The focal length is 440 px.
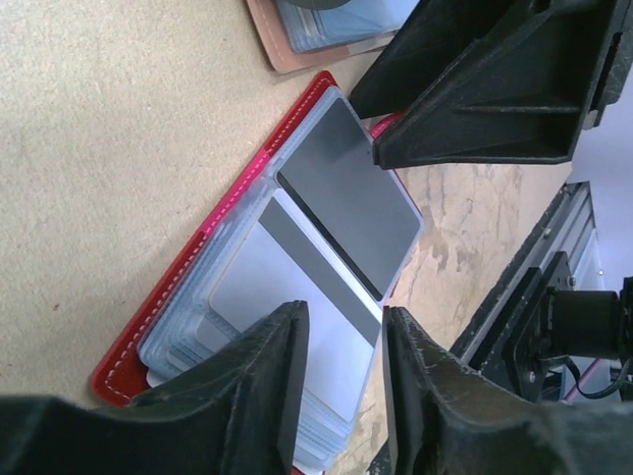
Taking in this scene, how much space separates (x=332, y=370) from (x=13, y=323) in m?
0.105

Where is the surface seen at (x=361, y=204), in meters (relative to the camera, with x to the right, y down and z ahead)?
(0.022, -0.016, 0.207)

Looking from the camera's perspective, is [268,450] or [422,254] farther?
[422,254]

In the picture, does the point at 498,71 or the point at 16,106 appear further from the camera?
the point at 498,71

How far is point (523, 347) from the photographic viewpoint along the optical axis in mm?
349

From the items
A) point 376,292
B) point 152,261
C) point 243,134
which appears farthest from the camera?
point 376,292

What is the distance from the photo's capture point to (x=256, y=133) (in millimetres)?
178

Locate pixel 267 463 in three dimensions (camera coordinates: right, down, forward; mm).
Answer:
(-10, 49, 96)

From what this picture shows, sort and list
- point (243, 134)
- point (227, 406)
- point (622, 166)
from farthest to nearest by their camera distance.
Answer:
point (622, 166), point (243, 134), point (227, 406)

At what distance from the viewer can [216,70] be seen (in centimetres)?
16.7

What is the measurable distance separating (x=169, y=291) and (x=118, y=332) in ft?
0.061

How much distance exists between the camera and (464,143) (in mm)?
182

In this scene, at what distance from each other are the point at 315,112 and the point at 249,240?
0.226 ft

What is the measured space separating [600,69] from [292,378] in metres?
0.153

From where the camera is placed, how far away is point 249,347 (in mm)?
103

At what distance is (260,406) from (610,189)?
2.180 feet

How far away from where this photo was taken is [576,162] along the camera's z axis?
601 mm

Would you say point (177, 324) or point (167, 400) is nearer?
point (167, 400)

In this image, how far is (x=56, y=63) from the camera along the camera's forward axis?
0.130m

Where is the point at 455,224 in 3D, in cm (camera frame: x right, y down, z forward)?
(9.8, -0.9, 30.1)

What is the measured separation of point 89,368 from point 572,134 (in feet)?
0.622

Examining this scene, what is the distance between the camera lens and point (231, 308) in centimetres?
14.4

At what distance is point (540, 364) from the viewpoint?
1.212ft
